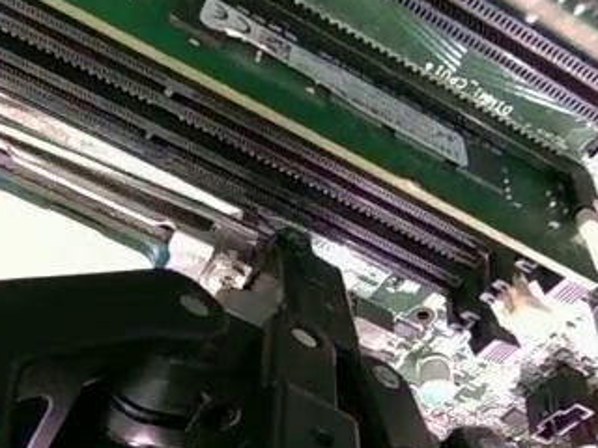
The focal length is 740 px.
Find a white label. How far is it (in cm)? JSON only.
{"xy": [376, 103], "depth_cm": 11.7}
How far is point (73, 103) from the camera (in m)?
0.140
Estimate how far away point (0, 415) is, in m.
0.078
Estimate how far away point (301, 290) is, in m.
0.143
